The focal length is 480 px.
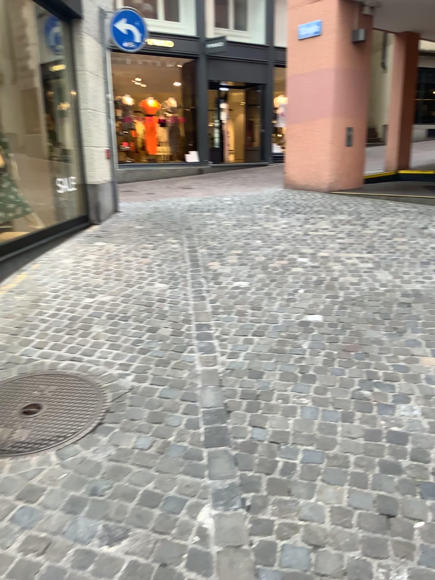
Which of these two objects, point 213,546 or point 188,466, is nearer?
point 213,546

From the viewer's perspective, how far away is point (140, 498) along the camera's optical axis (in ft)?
6.19

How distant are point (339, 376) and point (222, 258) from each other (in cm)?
234

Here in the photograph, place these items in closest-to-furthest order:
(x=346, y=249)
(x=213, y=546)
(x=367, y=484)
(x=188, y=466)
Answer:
(x=213, y=546), (x=367, y=484), (x=188, y=466), (x=346, y=249)

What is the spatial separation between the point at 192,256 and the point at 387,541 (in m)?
3.53

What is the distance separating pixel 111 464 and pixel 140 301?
1818 millimetres

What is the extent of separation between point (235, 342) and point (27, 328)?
1446 mm

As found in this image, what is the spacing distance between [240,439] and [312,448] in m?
0.33

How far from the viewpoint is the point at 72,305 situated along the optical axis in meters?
3.66

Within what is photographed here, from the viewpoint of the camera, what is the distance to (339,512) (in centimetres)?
179

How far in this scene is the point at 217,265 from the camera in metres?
4.60

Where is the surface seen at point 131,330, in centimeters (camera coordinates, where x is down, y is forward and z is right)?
(32, 329, -58)

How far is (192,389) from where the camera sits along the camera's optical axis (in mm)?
2617

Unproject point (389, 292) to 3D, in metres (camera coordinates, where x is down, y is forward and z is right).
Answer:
(0.07, 3.77, 1.36)

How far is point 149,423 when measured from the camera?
234 centimetres

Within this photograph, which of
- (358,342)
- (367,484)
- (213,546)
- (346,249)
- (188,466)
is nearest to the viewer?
(213,546)

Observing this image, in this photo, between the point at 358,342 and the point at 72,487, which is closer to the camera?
the point at 72,487

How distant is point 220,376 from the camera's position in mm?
2740

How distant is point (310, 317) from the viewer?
3.41 metres

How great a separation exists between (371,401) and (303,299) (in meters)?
1.39

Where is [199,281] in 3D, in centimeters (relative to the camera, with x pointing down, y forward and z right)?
(-2, 421, -15)

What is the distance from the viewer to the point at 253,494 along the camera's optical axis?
1911 mm

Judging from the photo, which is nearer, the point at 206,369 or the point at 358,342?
the point at 206,369
